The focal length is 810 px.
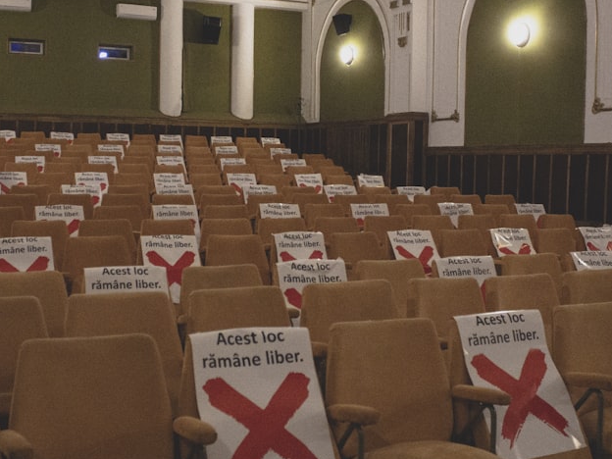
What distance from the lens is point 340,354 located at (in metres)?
2.64

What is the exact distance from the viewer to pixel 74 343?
7.78ft

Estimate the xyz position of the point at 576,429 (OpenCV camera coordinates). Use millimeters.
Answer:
(926, 685, 2838)

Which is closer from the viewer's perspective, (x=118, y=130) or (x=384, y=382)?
(x=384, y=382)

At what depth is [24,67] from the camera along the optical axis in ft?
43.2

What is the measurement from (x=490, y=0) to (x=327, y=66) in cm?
429

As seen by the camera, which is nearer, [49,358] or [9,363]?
[49,358]

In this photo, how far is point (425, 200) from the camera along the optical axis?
26.1 ft

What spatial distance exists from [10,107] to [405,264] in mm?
10348

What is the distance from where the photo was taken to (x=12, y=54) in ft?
42.8

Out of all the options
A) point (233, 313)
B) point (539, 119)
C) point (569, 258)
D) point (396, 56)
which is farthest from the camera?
point (396, 56)

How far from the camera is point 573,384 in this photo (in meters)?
2.84

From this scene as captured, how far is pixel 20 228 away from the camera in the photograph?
5080 millimetres

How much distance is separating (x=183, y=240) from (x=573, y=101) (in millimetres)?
5742

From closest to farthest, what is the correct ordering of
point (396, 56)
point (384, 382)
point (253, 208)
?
point (384, 382) → point (253, 208) → point (396, 56)

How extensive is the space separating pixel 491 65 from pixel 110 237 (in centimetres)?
669

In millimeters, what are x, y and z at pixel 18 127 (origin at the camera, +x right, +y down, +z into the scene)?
(-4642, -1653, 12902)

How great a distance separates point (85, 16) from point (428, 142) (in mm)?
6237

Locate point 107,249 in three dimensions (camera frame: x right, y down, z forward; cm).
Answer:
(-117, 12, 474)

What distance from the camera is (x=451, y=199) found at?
26.7ft

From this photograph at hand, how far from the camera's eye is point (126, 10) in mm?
13392

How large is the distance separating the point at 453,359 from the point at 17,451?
1482 mm
